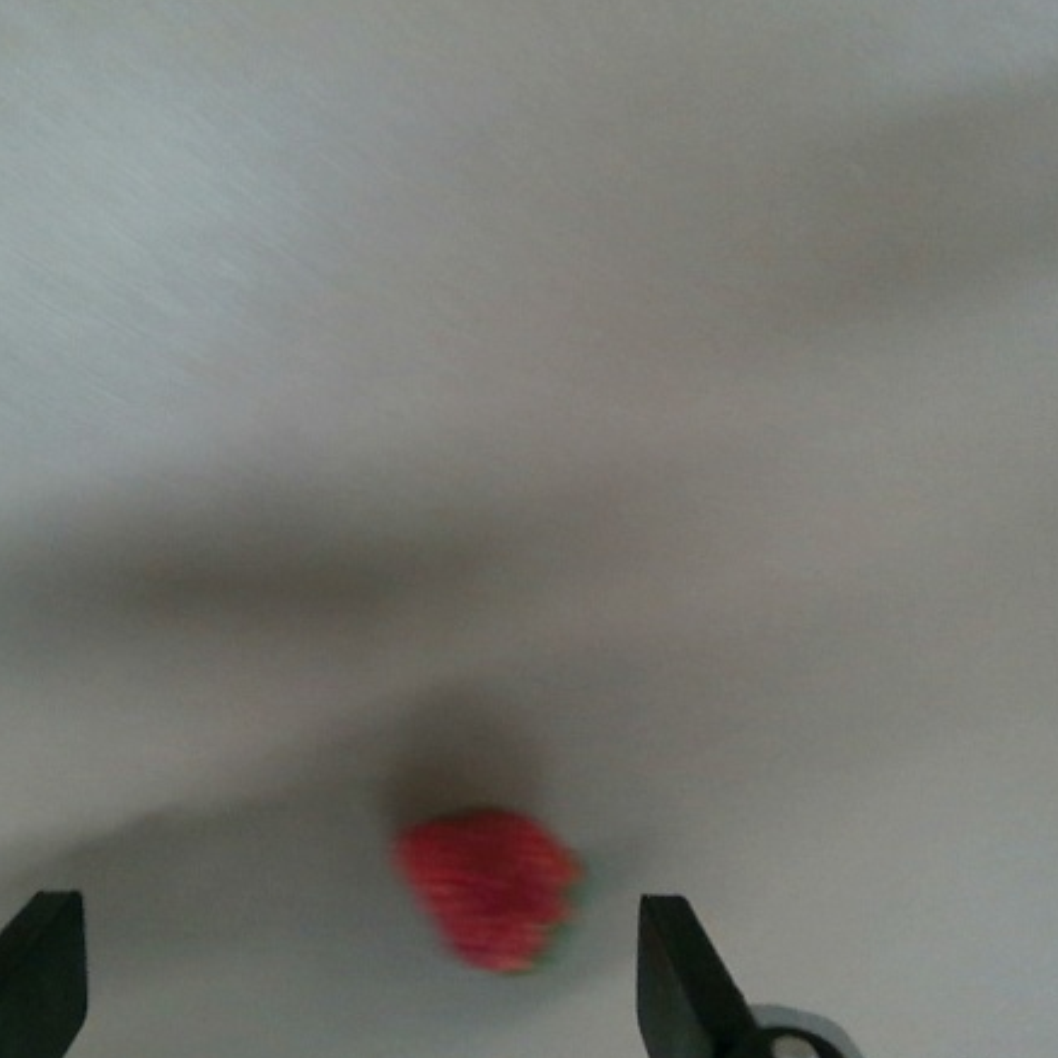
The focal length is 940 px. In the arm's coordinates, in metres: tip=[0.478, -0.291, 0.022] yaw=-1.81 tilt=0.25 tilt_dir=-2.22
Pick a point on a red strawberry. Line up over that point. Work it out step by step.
Red strawberry: pixel (493, 878)
Where the gripper would land: (338, 834)
Gap right in the picture: about 0.028 m
Gap up in the picture: about -0.006 m
Picture right, in the arm's axes = (cos(yaw), sin(yaw)) = (cos(-1.81), sin(-1.81)) = (-0.237, -0.972)
Picture up, in the arm's axes = (-sin(yaw), cos(yaw)) = (0.972, -0.237)
Move = gap right * picture right + gap up * picture up = 0.028 * (-0.237, -0.972) + (-0.006) * (0.972, -0.237) = (-0.012, -0.026) m
New position = tip + move = (0.478, -0.291) + (-0.012, -0.026) = (0.466, -0.317) m
Length of the move = sqrt((-0.012)^2 + (-0.026)^2) = 0.029 m
Lined up before moving (within 0.02 m)? 0.029 >= 0.02, so no
